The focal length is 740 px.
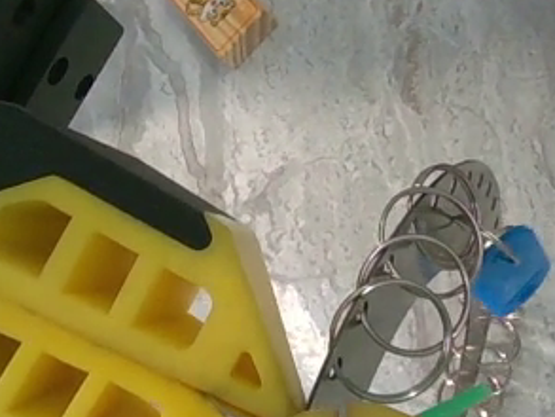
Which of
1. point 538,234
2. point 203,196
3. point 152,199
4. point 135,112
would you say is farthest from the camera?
point 135,112

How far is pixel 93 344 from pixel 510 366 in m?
0.18

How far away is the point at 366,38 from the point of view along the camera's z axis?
0.30m

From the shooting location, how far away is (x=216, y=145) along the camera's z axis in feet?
1.08

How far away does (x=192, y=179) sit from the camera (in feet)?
1.09

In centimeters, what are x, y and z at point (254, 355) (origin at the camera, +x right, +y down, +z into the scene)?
(-0.3, 2.3, 12.1)

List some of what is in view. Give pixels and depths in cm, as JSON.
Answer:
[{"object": "blue key", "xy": [508, 271], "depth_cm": 14.8}]

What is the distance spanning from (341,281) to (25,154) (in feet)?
0.64

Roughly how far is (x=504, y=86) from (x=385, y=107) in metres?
0.05

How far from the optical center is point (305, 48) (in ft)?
1.04

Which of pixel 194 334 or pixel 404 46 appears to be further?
pixel 404 46

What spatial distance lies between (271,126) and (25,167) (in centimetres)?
21.3

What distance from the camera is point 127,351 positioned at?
0.12 meters

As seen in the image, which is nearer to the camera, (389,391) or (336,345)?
(336,345)

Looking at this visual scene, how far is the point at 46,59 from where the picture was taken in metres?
0.15

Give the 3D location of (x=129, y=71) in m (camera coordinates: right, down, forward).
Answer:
(-0.071, -0.067, 0.363)

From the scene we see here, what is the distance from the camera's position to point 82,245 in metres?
0.11

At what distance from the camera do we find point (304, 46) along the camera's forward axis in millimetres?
318
